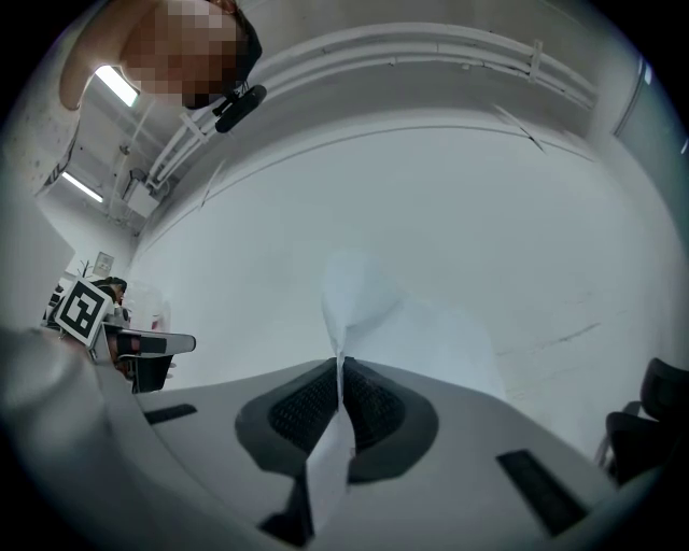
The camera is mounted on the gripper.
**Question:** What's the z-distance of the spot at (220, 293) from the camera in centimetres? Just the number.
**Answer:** 60.7

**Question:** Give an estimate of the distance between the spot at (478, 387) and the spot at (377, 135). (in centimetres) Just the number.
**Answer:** 110.1

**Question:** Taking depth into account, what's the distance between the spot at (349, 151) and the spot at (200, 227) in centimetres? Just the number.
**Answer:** 106.0

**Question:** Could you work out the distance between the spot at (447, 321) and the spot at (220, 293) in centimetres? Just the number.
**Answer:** 83.3

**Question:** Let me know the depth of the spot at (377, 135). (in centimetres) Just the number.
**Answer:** 69.9

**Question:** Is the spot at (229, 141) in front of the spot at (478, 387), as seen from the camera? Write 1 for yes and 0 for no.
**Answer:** 0

